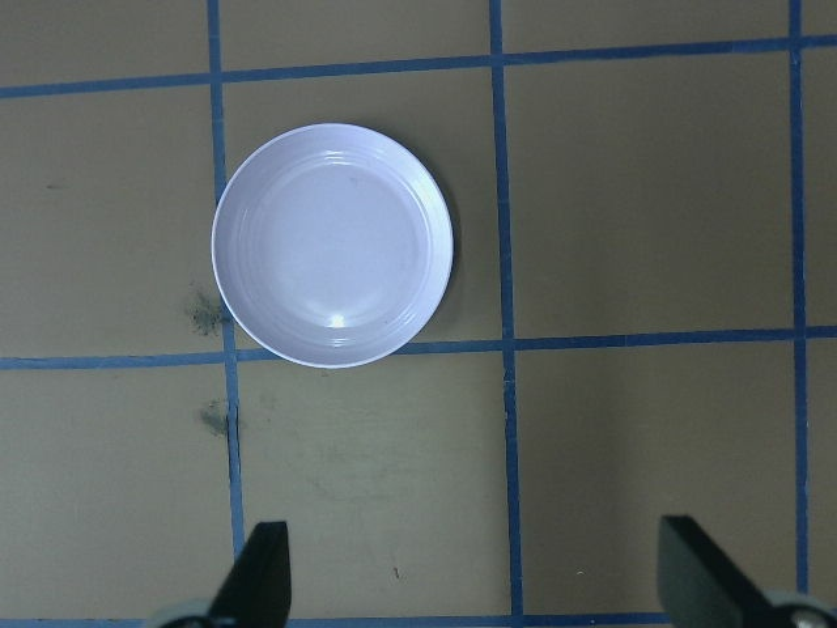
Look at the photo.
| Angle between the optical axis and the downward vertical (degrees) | 4 |
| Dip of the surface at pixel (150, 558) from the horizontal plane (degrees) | 0 |
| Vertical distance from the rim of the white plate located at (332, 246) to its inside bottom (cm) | 2 |
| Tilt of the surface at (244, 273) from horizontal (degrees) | 32 |
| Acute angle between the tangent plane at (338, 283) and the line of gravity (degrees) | 89 |
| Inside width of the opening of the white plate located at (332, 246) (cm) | 19 |
